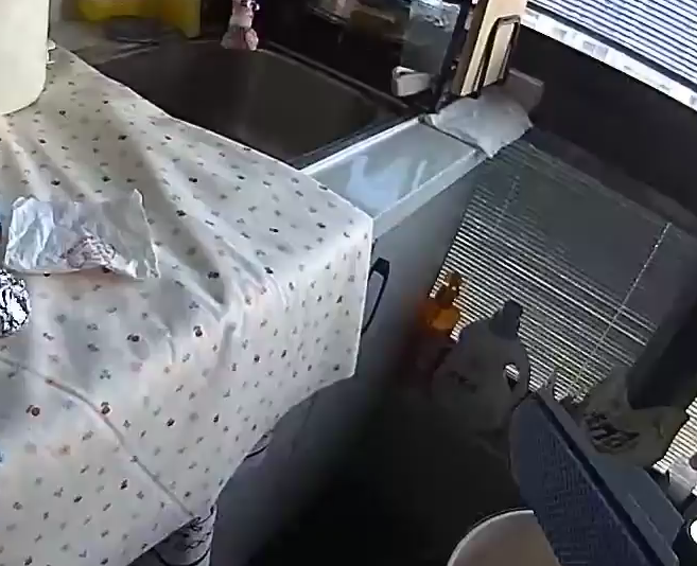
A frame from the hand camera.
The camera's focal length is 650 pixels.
- What's the camera depth reading for the spot at pixel (492, 479), in cm? Round it. Reply in plain English.
- Relative to the camera, the spot at pixel (492, 479) sits at a depth of 120 cm.
- camera to the sink seen at (248, 92) distance pls
Report lengths in cm. Round it. Reply in plain English.
- The sink seen at (248, 92) lies at roughly 92 cm from the camera.
- Taking depth into account, what's the distance between the spot at pixel (492, 479) and the spot at pixel (659, 138), in cm? Round it. Reply in plain English.
- From the spot at pixel (492, 479) to the spot at pixel (659, 138) it is 69 cm.
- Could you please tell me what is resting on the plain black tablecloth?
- The cloth is white with small printed spots; a crumpled, translucent white wrapper and something in foil are on it.
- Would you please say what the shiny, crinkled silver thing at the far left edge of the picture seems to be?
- Something made of or wrapped in foil
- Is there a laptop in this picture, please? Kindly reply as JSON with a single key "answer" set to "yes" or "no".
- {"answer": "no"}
- Between the sink seen at (248, 92) and the point seen at (83, 235), how far is it, in cm? Round it. Reply in plain English.
- Taking depth into account, the point seen at (83, 235) and the sink seen at (248, 92) are 53 cm apart.
